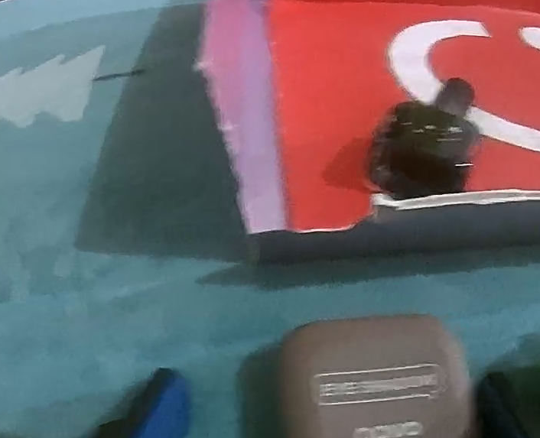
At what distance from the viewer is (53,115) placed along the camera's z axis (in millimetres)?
211

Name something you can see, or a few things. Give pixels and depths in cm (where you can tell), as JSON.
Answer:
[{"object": "black nail polish bottle", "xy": [424, 142], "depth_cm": 14.7}, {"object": "grey earbud case", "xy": [371, 417], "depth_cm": 9.4}, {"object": "pink-walled box", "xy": [240, 72]}]

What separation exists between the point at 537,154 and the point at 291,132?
0.354ft

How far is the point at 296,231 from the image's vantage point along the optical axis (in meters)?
0.12

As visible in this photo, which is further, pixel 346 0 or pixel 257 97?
pixel 346 0

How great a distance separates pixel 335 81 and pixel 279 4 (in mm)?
94

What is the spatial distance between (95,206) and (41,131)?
6.6 centimetres

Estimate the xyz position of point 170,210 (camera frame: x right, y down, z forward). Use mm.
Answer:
(-35, -3, 165)

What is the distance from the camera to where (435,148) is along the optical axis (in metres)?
0.14

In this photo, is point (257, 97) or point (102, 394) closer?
point (102, 394)

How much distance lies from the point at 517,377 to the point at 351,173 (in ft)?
0.30

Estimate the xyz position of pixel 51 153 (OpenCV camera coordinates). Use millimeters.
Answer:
(-96, -30, 191)

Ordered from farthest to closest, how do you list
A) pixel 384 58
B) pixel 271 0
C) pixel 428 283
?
pixel 271 0, pixel 384 58, pixel 428 283

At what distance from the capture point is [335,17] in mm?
265

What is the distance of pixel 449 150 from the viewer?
0.474ft

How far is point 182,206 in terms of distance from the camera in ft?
0.55

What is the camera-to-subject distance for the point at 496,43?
0.839ft

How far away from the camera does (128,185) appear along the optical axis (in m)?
0.17
